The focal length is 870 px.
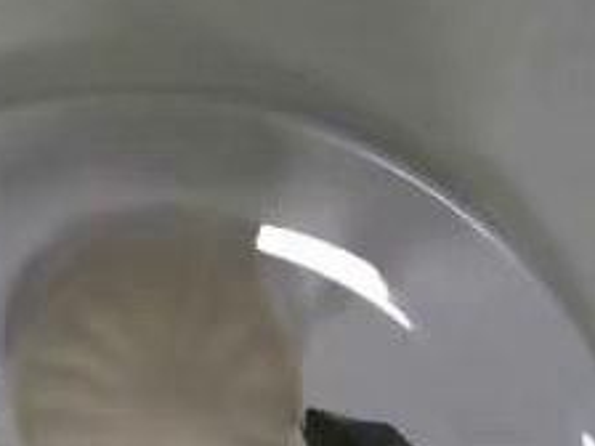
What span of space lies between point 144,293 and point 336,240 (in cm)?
5.8

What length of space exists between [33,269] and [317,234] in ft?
0.271

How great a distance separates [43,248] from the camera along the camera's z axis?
0.764 feet

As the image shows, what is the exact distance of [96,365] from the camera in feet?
0.794

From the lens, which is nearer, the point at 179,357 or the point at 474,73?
the point at 179,357

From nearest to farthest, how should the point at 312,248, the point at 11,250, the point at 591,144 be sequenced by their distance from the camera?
the point at 11,250 < the point at 312,248 < the point at 591,144

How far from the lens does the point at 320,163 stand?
10.19 inches

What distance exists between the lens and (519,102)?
29.4cm

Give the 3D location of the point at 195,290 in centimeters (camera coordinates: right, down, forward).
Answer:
(-3.0, 1.9, 25.0)

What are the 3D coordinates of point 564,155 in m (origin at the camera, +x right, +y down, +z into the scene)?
(0.082, -0.021, 0.300)

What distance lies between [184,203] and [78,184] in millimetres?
31

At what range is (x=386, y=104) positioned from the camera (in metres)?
0.278

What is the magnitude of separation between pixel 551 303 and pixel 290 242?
0.082 meters

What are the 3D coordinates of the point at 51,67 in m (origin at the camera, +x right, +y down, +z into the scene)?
(-0.070, -0.045, 0.242)

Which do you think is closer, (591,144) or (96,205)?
(96,205)

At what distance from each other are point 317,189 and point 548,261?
85 mm

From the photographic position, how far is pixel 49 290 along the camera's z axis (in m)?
0.236

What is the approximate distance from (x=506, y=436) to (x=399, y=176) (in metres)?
0.084

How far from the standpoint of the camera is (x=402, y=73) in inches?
11.01

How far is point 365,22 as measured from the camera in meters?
0.275

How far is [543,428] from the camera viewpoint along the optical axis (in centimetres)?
28.1

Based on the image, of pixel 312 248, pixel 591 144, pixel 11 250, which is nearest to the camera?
pixel 11 250
